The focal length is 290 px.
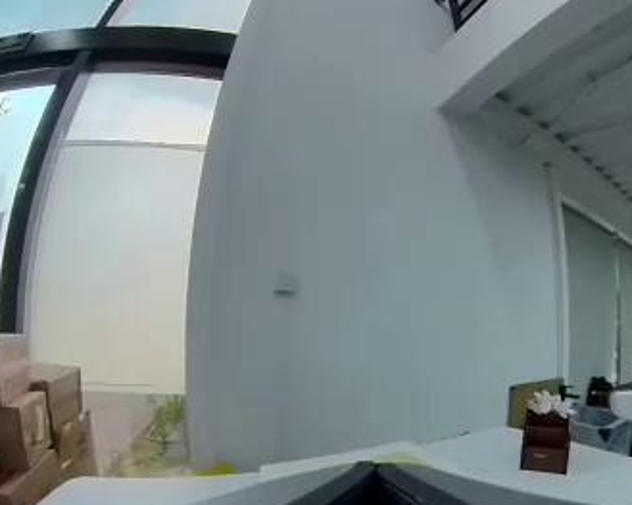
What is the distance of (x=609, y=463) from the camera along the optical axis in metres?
0.318

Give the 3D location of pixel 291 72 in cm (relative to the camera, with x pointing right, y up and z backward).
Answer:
(-14.4, 89.4, -140.4)

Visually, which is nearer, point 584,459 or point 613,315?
point 584,459

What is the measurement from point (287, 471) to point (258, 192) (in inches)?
40.58

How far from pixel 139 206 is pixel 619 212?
13.949 feet

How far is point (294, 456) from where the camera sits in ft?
3.248

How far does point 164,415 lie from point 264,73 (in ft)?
5.472

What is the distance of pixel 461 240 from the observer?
4.804 ft

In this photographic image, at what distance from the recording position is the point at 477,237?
150.2cm

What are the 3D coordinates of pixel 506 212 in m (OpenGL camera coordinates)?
(1.182, 0.308, -1.629)

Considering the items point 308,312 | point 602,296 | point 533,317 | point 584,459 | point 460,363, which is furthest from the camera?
point 602,296

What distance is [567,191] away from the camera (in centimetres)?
210.4

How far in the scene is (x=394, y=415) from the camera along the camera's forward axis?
113.5 cm

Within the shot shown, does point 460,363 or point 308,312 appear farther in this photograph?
point 460,363

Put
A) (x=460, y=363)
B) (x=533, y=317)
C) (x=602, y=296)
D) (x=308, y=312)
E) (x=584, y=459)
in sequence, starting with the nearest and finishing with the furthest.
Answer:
(x=584, y=459) < (x=308, y=312) < (x=460, y=363) < (x=533, y=317) < (x=602, y=296)

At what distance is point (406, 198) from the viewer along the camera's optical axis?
1.413 metres

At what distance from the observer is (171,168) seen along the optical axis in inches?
59.38

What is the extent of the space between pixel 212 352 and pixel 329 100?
1.255 m

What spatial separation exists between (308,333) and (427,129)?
1.294 meters

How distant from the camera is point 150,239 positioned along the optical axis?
1.392 m

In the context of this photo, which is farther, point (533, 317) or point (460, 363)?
point (533, 317)

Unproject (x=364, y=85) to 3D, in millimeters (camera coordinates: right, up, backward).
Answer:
(226, 908, -1511)

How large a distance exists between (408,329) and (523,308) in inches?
35.86
